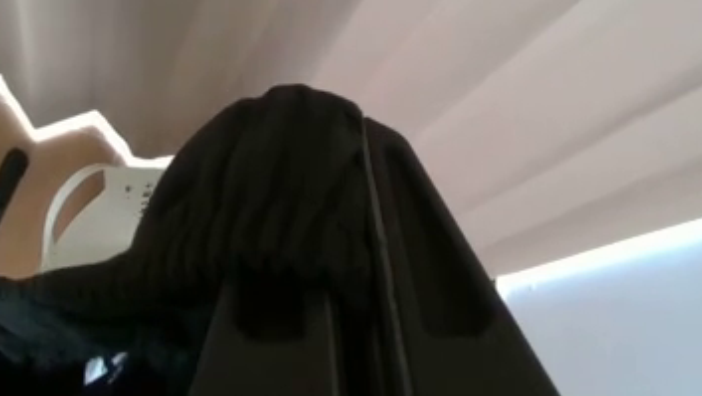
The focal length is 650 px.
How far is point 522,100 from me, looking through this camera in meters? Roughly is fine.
about 0.88m
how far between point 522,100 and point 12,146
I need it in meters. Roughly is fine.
about 0.94m
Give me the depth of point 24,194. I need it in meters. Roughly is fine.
about 1.20m
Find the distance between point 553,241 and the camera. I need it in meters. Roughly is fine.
about 1.30m
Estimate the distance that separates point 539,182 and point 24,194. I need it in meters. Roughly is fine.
about 0.94m
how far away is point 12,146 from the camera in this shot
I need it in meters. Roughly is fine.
about 1.21m
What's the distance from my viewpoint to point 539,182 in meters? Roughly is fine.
about 1.09m
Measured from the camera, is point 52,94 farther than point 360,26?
yes
